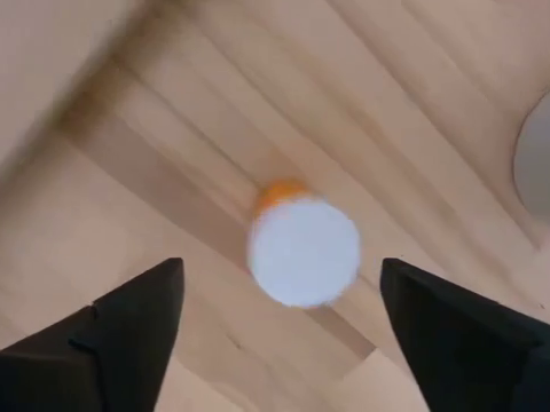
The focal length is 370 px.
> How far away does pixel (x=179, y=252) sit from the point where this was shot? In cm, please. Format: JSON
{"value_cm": 21.5}
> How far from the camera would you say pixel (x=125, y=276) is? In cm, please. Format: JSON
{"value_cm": 21.5}
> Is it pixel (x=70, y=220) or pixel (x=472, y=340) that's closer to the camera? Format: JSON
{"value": "pixel (x=472, y=340)"}
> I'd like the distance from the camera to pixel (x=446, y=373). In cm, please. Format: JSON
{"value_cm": 8.0}
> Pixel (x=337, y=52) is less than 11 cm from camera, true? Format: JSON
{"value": false}
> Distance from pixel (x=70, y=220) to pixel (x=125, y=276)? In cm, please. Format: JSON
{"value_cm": 4.5}
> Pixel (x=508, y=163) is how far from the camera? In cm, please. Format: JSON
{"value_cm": 22.4}
